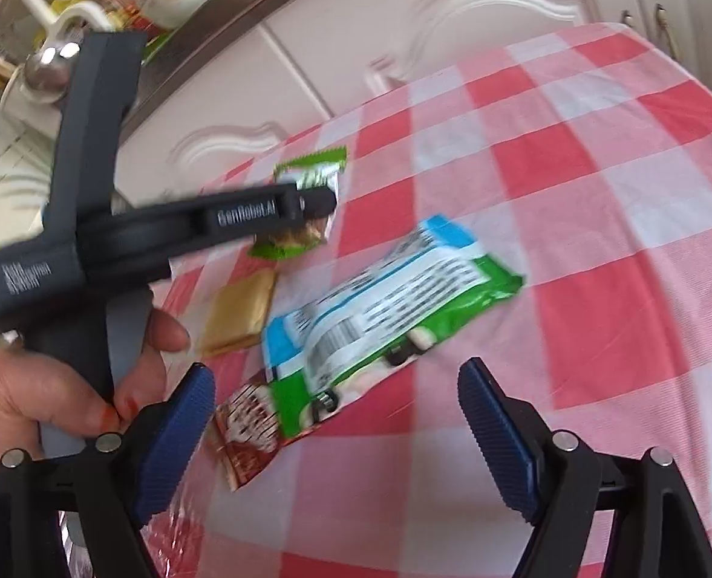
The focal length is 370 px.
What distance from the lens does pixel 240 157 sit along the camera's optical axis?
473 millimetres

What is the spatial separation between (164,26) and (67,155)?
1.375 feet

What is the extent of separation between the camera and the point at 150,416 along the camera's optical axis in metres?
0.082

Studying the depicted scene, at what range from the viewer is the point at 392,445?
0.141 meters

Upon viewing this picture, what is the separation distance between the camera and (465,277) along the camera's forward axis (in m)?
0.152

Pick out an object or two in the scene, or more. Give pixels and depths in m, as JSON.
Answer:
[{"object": "red-brown wrapper", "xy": [244, 436], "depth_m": 0.179}, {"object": "flat gold wrapper", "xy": [238, 315], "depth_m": 0.240}, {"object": "blue-white-green wrapper", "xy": [377, 309], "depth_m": 0.163}]

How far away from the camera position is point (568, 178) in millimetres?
167

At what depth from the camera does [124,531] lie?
0.150ft

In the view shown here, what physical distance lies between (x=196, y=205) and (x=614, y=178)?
7.47 inches

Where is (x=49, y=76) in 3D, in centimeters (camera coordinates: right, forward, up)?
(-40.4, 30.1, 27.7)

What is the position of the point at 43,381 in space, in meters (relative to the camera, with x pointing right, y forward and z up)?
(-0.102, 0.087, -0.033)

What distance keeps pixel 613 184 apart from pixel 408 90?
9.97 inches

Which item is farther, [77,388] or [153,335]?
[153,335]

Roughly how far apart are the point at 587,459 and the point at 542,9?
41.0 centimetres

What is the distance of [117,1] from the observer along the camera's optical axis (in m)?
0.374

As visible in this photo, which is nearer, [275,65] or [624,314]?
[624,314]

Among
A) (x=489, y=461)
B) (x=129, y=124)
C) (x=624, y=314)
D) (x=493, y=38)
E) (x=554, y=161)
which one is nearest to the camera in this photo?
(x=489, y=461)

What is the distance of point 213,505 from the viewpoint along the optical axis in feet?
0.541
